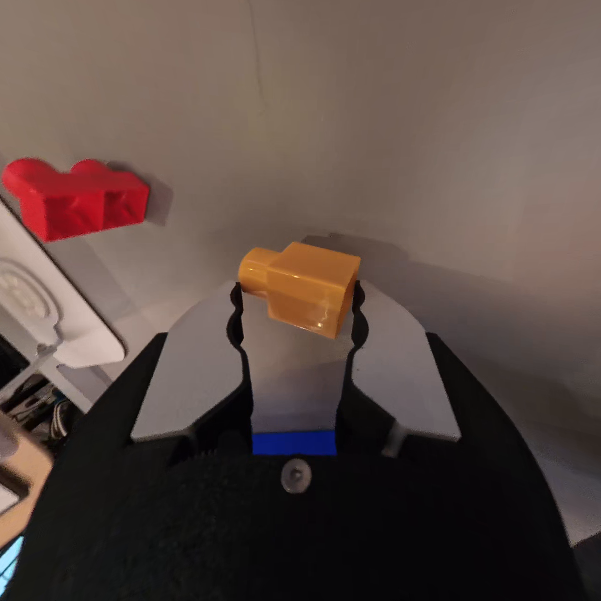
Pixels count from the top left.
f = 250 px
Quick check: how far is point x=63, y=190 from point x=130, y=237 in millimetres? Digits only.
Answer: 77
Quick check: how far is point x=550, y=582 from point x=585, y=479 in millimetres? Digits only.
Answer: 265
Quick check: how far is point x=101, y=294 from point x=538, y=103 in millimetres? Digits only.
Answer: 358
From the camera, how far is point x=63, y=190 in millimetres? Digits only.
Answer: 138
